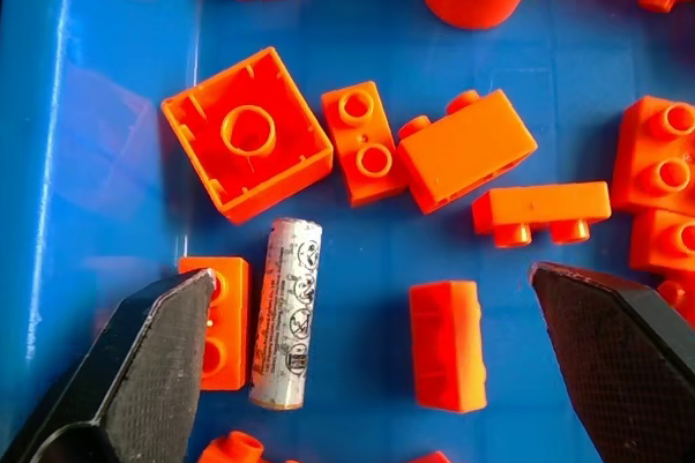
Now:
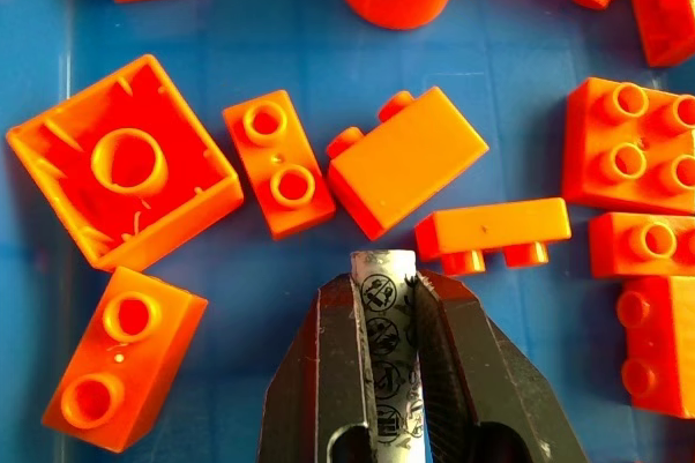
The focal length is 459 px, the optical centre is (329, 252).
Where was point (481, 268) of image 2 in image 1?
[528, 240]
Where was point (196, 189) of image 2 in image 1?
[301, 157]
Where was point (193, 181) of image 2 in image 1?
[296, 150]
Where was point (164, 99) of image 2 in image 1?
[280, 83]
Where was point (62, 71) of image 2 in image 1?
[191, 55]
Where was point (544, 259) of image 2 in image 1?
[585, 235]
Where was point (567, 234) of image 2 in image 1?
[607, 215]
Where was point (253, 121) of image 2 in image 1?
[346, 105]
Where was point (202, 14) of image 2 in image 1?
[305, 10]
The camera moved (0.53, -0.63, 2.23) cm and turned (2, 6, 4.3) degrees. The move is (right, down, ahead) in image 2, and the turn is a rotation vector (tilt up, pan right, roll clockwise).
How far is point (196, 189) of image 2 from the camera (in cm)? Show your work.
In image 1: (301, 157)
Lens distortion: small
With the camera's turn undone = (301, 157) rotated by (-2, -6, -4.3) degrees = (246, 177)
Shift in x = 246 - 196 = 50 px
Pixels from centre = 246 - 329 = -83 px
Depth = (focal length * move right - pixels from centre * move ahead) / shift = (459 * 0.53 - (-83) * 2.23) / 50 = (243.27 - (-185.09)) / 50 = 428.36 / 50 = 8.6 cm
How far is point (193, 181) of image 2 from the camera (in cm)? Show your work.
In image 1: (296, 150)
Lens distortion: small
With the camera's turn undone = (296, 150) rotated by (-2, -6, -4.3) degrees = (241, 170)
Shift in x = 241 - 193 = 48 px
Pixels from centre = 241 - 329 = -88 px
Depth = (focal length * move right - pixels from centre * move ahead) / shift = (459 * 0.53 - (-88) * 2.23) / 48 = (243.27 - (-196.24)) / 48 = 439.51 / 48 = 9.2 cm
